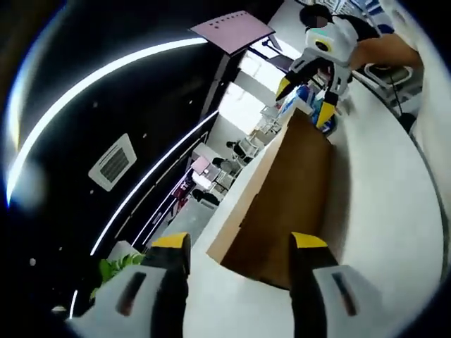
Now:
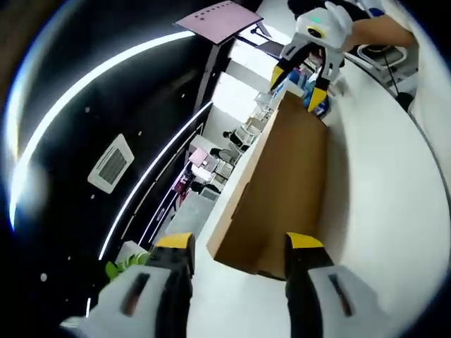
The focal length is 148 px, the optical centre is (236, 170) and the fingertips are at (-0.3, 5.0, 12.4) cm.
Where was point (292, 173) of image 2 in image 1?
[297, 187]
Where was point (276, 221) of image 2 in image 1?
[278, 231]
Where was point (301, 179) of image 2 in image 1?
[306, 193]
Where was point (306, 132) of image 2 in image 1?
[312, 149]
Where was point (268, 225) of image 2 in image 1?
[271, 235]
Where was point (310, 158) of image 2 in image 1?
[314, 174]
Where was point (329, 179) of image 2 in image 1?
[331, 194]
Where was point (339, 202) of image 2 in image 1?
[340, 213]
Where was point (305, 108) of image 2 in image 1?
[313, 125]
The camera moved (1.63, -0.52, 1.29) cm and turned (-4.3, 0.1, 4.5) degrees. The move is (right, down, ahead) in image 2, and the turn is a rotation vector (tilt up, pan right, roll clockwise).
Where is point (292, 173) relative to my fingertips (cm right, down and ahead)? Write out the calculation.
In image 1: (297, 187)
Lens distortion: small
Corrected for the turn = (297, 187) rotated by (4.3, -0.1, -4.5) degrees = (297, 171)
Disparity in x = 297 - 292 = 5 px, too small to triangulate
Depth by eye: about 16.8 cm
Right of the camera: about 6.7 cm
Down from the camera: about 0.3 cm
Offset = (right, down, depth) - fingertips = (6.7, 0.3, 16.8) - (-0.3, 5.0, 12.4) = (7.0, -4.7, 4.4) cm
Between the fingers? no
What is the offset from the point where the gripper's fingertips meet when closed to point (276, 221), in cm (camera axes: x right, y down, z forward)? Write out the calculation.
In image 1: (278, 231)
Lens distortion: too large to triangulate
Depth by eye: about 13.7 cm
Right of the camera: about 4.0 cm
Down from the camera: about 5.0 cm
Offset = (right, down, depth) - fingertips = (4.0, 5.0, 13.7) - (-0.3, 5.0, 12.4) = (4.3, 0.0, 1.3) cm
Between the fingers? maybe
